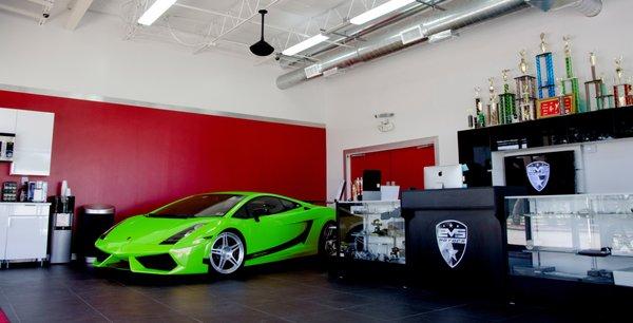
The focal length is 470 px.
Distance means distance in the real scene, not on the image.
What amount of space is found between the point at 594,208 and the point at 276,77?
23.2 feet

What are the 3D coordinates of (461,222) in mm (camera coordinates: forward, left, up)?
(4082, -1264, -529)

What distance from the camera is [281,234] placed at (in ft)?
19.1

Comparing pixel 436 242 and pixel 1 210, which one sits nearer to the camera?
pixel 436 242

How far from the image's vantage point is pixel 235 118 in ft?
29.4

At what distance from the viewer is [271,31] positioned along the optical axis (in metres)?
8.21

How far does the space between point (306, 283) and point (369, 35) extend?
508 cm

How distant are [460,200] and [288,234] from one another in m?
2.52

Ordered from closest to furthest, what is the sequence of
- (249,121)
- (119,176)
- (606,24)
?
(606,24)
(119,176)
(249,121)

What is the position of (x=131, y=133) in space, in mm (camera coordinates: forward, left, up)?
(7754, 3065, 463)

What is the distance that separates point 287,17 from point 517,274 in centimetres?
554

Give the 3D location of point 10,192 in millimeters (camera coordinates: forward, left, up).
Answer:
(6367, 4166, -423)

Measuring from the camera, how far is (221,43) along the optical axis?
28.3 ft

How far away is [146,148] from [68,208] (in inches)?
65.1

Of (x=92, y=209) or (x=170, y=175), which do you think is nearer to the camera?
(x=92, y=209)

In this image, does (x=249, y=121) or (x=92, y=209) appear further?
(x=249, y=121)

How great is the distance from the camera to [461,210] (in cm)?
409

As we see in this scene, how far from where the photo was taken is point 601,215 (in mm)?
3512

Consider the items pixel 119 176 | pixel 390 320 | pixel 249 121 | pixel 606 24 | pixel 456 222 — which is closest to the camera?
pixel 390 320

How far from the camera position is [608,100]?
578cm

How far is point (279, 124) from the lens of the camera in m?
9.55

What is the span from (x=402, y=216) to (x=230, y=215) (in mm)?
1946

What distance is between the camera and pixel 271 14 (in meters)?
7.55
